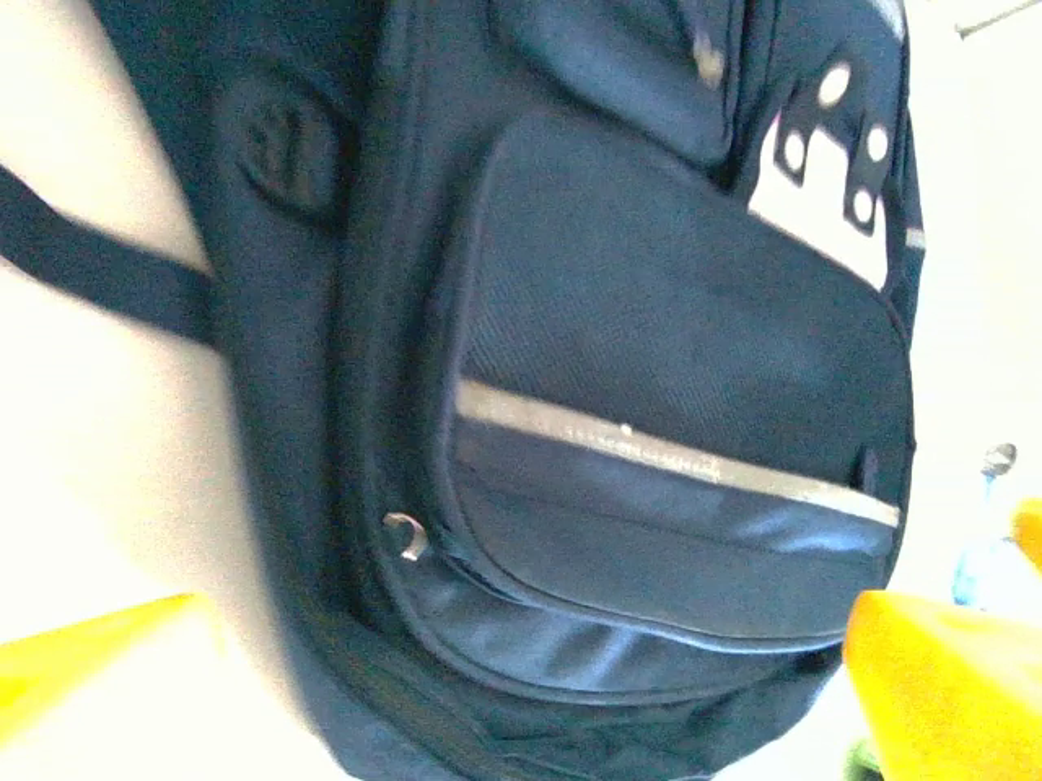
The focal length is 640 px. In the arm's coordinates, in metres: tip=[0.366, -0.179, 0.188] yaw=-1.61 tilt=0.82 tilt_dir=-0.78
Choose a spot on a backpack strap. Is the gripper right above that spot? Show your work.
Backpack strap: pixel (135, 283)
Going straight down, the gripper lands at: (307, 539)
Offset right in the image ≈ -0.044 m
Offset up in the image ≈ 0.081 m
Image right, in the arm's axes = (cos(yaw), sin(yaw)) = (cos(-1.61), sin(-1.61)) = (-0.039, -0.999)
Image up, in the arm's axes = (-sin(yaw), cos(yaw)) = (0.999, -0.039)
Move = offset right * image right + offset up * image up = -0.044 * (-0.039, -0.999) + 0.081 * (0.999, -0.039) = (0.083, 0.041) m
New position = tip + move = (0.366, -0.179) + (0.083, 0.041) = (0.449, -0.138) m
Distance to move = sqrt(0.083^2 + 0.041^2) = 0.093 m
Lined up (within 0.02 m)? 0.093 >= 0.02, so no
